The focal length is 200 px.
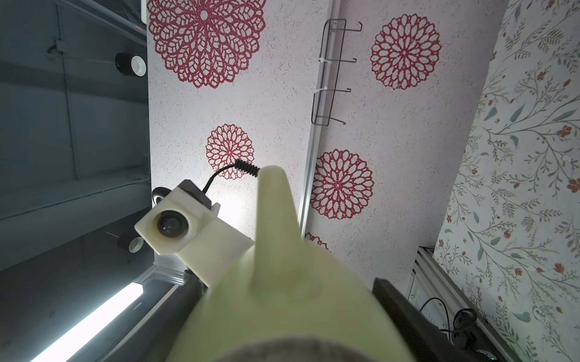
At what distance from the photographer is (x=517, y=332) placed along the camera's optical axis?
12.15 inches

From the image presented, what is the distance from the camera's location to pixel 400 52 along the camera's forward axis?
1.753ft

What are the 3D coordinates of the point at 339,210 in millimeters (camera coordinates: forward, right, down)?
(641, 164, 104)

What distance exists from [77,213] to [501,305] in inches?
103.59

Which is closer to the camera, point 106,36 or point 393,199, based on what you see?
point 393,199

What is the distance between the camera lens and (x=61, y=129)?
192.1 centimetres

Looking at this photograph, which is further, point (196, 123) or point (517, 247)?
point (196, 123)

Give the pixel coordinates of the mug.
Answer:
[282, 313]

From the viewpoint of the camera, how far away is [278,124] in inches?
24.38

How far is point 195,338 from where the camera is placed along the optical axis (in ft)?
0.206

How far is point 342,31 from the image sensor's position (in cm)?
52.5

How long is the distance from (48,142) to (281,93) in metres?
2.503

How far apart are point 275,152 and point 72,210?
2.146 metres

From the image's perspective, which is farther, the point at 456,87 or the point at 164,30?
the point at 164,30

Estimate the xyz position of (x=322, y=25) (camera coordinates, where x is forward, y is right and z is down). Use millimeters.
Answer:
(549, 94, -383)

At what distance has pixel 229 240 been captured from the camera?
0.153 metres

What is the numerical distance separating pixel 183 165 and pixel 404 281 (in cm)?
81.6

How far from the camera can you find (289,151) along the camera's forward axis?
0.629 metres
